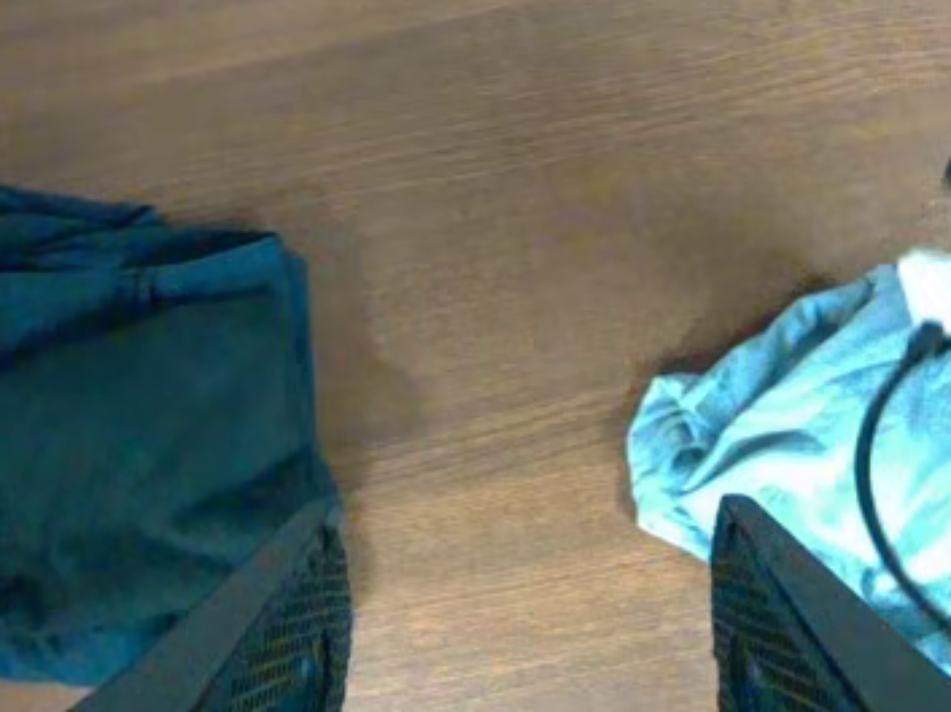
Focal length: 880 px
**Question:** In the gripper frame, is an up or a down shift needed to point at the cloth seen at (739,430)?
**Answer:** down

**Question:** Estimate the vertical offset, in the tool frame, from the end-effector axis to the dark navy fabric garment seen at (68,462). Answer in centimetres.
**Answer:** 21.8cm down

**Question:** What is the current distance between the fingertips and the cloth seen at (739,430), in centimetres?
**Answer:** 37.6cm

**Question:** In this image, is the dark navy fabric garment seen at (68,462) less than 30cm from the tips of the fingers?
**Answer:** no

